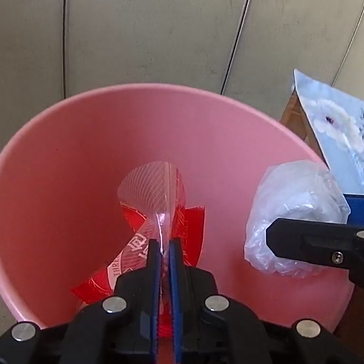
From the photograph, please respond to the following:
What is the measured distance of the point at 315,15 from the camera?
628 mm

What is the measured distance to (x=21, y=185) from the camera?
160mm

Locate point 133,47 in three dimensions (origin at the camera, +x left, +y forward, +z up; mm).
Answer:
(103, 584, 292)

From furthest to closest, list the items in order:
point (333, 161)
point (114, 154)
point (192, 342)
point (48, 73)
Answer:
point (48, 73) > point (114, 154) > point (333, 161) > point (192, 342)

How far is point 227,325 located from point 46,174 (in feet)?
0.55

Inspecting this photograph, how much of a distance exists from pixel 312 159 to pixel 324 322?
0.12 m

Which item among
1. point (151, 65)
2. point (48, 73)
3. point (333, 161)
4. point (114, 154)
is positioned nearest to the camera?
point (333, 161)

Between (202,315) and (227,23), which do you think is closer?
(202,315)

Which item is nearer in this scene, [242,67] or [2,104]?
[2,104]

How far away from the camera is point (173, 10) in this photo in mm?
545

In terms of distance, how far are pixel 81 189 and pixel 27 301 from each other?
5.66 inches

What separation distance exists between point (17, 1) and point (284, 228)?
59.6 centimetres

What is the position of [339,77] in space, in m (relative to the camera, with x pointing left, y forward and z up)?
(-0.514, 0.812, 0.334)

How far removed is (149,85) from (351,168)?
0.612ft

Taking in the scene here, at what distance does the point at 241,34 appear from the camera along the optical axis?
63.0 centimetres

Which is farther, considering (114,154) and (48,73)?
(48,73)

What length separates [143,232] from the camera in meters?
0.13

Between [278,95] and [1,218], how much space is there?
823 millimetres

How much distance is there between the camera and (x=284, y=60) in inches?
28.23

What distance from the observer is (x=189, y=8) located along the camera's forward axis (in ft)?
1.81

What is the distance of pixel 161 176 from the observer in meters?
0.14

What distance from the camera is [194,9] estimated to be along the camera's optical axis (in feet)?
1.82

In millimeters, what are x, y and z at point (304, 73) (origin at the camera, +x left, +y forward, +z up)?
(-363, 765, 314)
